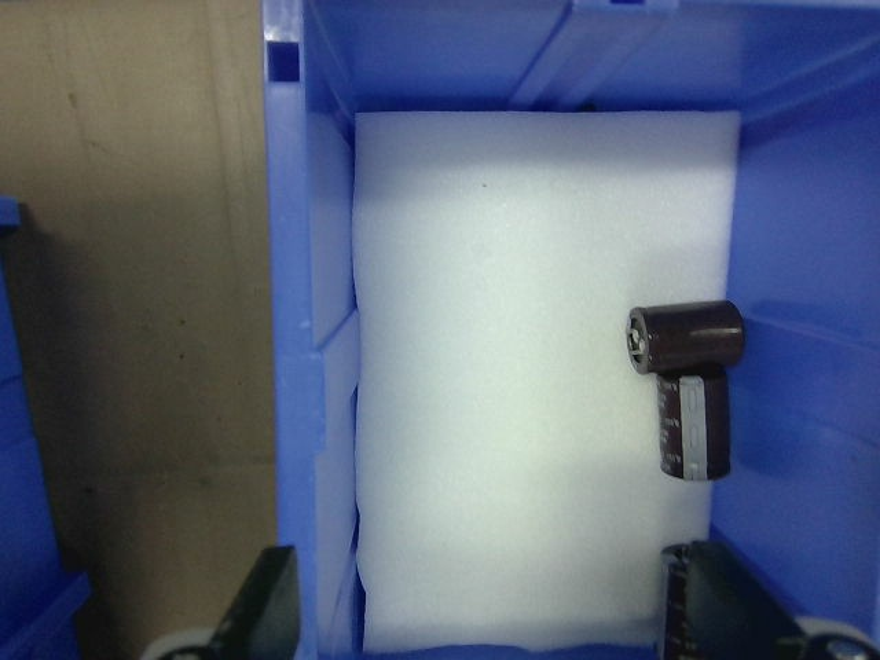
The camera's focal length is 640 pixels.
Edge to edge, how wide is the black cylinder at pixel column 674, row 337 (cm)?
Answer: Around 2.8 cm
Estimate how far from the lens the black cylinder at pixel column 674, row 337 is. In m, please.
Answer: Around 0.262 m
